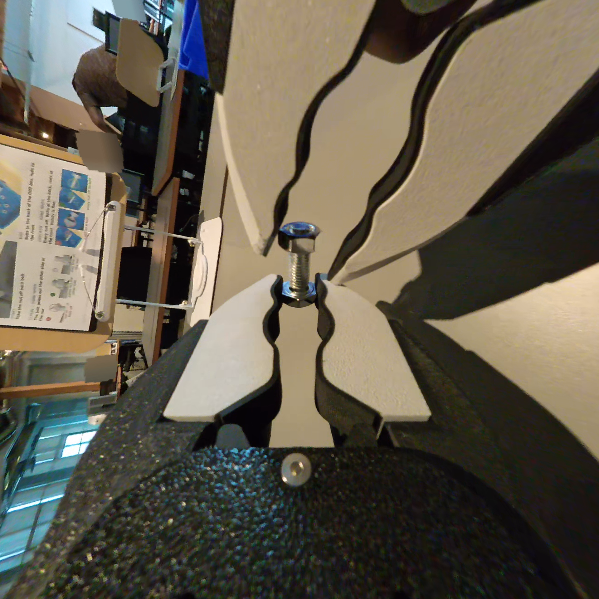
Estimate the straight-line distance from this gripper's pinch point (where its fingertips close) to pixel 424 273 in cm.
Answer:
7.4

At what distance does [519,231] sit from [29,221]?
623mm

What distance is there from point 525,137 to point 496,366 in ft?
0.32

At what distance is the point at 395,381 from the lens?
7.3 cm

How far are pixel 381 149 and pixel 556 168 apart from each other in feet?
0.34

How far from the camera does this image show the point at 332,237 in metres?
0.21

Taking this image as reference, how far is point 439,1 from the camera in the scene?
0.07 meters

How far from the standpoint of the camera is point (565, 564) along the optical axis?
94 mm

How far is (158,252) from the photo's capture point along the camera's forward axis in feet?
5.87

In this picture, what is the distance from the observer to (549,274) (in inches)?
4.12

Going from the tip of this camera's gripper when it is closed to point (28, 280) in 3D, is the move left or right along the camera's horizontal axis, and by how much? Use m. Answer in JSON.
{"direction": "left", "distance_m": 0.451}

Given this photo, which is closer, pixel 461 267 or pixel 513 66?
pixel 513 66

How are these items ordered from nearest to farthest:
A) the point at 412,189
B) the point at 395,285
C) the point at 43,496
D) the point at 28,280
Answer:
the point at 412,189 < the point at 395,285 < the point at 28,280 < the point at 43,496

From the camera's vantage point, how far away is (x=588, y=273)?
96 mm

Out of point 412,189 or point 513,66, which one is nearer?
point 513,66

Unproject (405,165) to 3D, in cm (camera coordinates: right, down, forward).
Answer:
(3.0, -3.7, 7.0)

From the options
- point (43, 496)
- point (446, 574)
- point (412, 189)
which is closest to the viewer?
point (446, 574)

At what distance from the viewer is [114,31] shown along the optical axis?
1.76 meters

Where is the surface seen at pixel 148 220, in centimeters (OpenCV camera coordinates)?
(-209.6, -110.1, 348.5)

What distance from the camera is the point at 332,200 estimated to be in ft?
0.72

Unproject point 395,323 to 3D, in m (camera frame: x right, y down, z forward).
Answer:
(0.036, 0.009, 0.095)

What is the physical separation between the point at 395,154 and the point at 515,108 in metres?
0.13

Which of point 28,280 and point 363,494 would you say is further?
point 28,280

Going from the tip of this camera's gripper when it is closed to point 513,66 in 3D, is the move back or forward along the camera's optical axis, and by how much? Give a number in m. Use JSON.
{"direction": "back", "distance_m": 0.095}

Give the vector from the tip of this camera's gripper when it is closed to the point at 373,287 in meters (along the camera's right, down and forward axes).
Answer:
(0.052, 0.001, 0.031)

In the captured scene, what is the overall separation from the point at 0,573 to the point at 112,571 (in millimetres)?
8059

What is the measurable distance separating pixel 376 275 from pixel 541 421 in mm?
108
